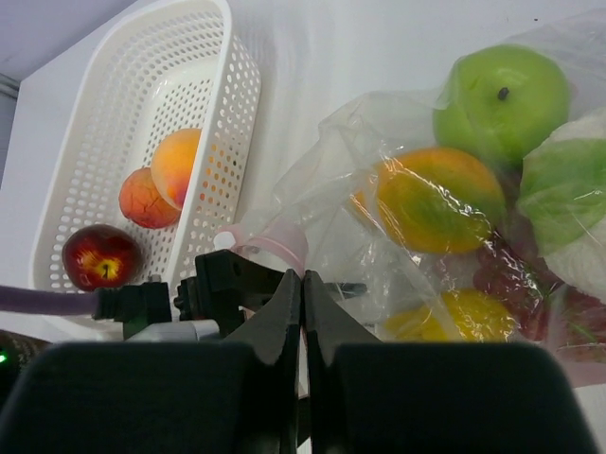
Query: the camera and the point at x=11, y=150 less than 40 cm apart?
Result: no
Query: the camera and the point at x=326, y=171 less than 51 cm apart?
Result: yes
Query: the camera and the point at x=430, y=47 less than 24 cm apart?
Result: no
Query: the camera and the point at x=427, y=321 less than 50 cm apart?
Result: yes
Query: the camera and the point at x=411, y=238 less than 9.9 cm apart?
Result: no
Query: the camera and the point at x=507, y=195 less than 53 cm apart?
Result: yes
